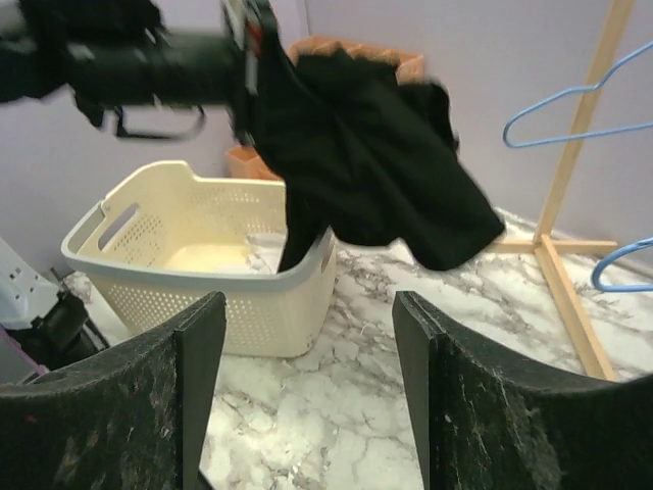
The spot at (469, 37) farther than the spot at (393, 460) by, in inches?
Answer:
9.3 inches
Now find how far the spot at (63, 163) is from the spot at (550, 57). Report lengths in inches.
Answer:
34.8 inches
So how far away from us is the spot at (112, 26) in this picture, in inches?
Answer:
10.1 inches
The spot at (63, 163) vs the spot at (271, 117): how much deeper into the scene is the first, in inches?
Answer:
16.3 inches
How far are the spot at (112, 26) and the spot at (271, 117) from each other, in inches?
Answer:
4.9 inches
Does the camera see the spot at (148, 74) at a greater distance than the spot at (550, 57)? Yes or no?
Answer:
no
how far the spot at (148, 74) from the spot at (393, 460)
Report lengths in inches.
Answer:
19.4 inches
